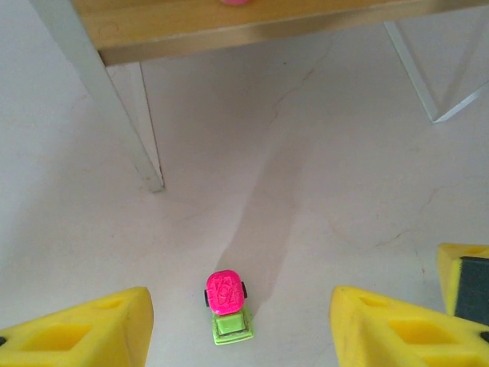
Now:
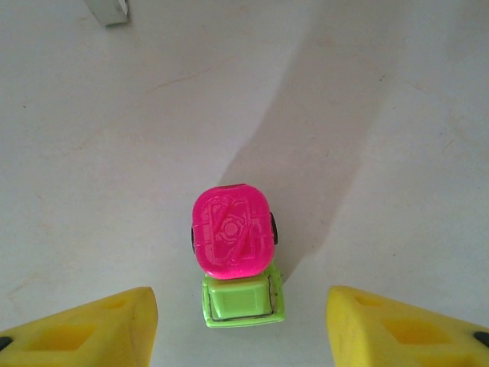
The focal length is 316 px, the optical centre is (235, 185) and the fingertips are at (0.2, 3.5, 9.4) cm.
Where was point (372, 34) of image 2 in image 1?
[286, 184]
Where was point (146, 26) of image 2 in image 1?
[173, 190]
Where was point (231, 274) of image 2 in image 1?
[226, 311]
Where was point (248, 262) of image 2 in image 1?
[233, 305]
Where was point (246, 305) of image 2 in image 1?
[234, 325]
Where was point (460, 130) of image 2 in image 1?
[335, 230]
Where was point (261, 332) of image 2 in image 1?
[242, 347]
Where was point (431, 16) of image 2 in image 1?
[314, 174]
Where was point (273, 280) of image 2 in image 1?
[245, 315]
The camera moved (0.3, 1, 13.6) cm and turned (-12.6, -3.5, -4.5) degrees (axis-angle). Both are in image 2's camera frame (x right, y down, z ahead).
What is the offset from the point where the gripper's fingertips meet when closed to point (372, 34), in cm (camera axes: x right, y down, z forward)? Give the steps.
In image 1: (286, 184)
Lens distortion: small
With the camera's turn undone = (286, 184) rotated by (12.6, 3.5, 4.5) degrees = (310, 118)
Disparity in y = 118 − 34 = 84 px
Pixels from centre = 118 − 185 = -67 px
Depth = (focal length × move down − pixels from centre × move ahead) / disparity = (316 × 1 − (-67) × 13.6) / 84 = (316 − (-911.2)) / 84 = 1227.2 / 84 = 14.6 cm
Right of the camera = (x − centre x) × depth / focal length = (372 − 235) × 14.6 / 316 = 6.3 cm
Down from the camera = (y − centre y) × depth / focal length = (34 − 185) × 14.6 / 316 = -7.0 cm
From the fingertips = (right, down, depth) − fingertips = (6.3, -7.0, 14.6) − (0.2, 3.5, 9.4) = (6.1, -10.5, 5.2) cm
If I closed now, would that point be between the fingertips? no
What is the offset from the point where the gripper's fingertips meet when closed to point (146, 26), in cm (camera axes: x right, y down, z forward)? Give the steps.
In image 1: (173, 190)
Lens distortion: small
With the camera's turn undone = (173, 190) rotated by (12.6, 3.5, 4.5) degrees = (194, 116)
Disparity in y = 116 − 26 = 90 px
Pixels from centre = 116 − 185 = -69 px
Depth = (focal length × move down − pixels from centre × move ahead) / disparity = (316 × 1 − (-69) × 13.6) / 90 = (316 − (-938.4)) / 90 = 1254.4 / 90 = 13.9 cm
Right of the camera = (x − centre x) × depth / focal length = (146 − 235) × 13.9 / 316 = -3.9 cm
Down from the camera = (y − centre y) × depth / focal length = (26 − 185) × 13.9 / 316 = -7.0 cm
From the fingertips = (right, down, depth) − fingertips = (-3.9, -7.0, 13.9) − (0.2, 3.5, 9.4) = (-4.1, -10.5, 4.5) cm
If I closed now, would that point be between the fingertips? no
